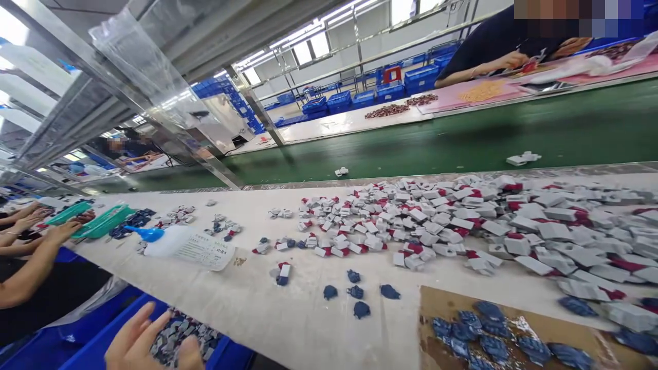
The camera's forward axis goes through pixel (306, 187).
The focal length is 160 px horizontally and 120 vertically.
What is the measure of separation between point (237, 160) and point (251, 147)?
0.153 metres

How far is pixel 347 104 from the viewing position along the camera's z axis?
3295mm

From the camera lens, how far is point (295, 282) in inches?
11.29

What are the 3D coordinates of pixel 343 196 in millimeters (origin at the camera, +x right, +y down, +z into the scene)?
(91, 29, 400)

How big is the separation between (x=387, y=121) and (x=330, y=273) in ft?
2.499

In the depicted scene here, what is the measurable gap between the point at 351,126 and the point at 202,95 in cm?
320.5

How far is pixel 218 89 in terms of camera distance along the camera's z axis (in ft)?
8.451

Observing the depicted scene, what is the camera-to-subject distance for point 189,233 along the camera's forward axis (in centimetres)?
30.2

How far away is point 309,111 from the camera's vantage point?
331.6cm

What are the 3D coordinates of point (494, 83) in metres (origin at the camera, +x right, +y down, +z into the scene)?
(0.772, -0.567, 0.664)

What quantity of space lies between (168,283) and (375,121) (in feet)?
3.262

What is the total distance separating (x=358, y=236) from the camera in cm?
29.4

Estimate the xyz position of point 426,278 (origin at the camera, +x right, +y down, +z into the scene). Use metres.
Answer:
(0.172, 0.173, 0.232)

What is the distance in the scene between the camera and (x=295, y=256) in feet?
1.071

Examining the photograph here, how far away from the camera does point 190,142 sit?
462 millimetres

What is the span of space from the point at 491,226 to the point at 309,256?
28.9cm

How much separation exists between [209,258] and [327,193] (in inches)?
12.55

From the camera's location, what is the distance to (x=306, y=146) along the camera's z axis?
0.826 metres
